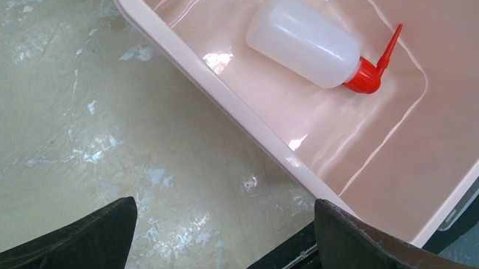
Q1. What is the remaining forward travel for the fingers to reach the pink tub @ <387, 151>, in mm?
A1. It's 133 mm.

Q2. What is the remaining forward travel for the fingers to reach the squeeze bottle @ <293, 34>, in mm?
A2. It's 194 mm.

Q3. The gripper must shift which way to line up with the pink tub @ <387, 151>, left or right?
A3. Pretty sure it's right.

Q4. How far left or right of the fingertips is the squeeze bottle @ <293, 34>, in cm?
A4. About 5.6 cm to the right, I think.

